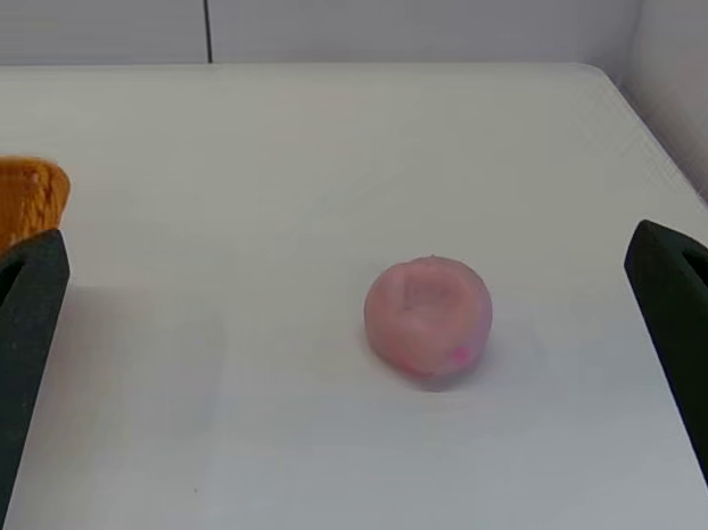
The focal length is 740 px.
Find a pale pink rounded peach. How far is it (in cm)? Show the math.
Pixel: (426, 307)
Edges: (364, 317), (491, 317)
Span in pixels = 491 - 364 = 127 px
Real span ≈ 5.8 cm
Distance = focal length · real span / span in pixels = 740 · 5.8 / 127 = 33.8 cm
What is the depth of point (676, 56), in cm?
55.7
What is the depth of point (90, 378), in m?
0.352
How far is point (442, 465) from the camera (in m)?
0.305
